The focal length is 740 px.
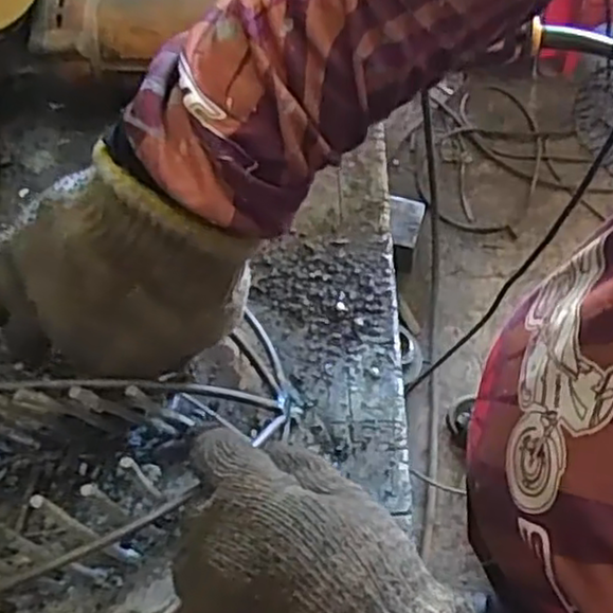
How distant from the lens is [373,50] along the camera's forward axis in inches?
10.21

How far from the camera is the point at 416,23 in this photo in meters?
0.251

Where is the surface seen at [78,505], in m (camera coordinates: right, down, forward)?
(-0.124, 0.110, 0.428)

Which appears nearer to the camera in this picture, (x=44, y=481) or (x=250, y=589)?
(x=250, y=589)

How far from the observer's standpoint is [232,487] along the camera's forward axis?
325 mm

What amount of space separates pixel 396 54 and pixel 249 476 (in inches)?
7.31

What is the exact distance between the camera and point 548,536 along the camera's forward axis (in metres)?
0.286

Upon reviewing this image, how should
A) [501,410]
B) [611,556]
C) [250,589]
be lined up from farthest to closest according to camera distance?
1. [501,410]
2. [250,589]
3. [611,556]

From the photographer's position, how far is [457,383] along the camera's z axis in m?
1.303

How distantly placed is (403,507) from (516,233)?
1130 mm

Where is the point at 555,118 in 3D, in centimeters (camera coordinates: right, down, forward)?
(50.8, -38.4, 144.9)

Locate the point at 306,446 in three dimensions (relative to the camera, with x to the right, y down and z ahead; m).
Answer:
(0.001, 0.078, 0.414)

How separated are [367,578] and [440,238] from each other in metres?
1.182

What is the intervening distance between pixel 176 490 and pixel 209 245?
17.2cm

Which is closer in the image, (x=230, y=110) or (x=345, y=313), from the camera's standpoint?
(x=230, y=110)

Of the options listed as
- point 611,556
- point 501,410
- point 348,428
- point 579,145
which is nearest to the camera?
point 611,556

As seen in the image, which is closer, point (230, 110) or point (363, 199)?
point (230, 110)

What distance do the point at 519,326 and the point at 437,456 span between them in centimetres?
93.8

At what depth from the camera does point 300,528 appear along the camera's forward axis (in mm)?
309

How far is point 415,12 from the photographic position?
0.811 feet

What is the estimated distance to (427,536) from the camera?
1.235m

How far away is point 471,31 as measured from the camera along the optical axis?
0.256 meters

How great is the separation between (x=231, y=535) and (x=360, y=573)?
0.183 ft
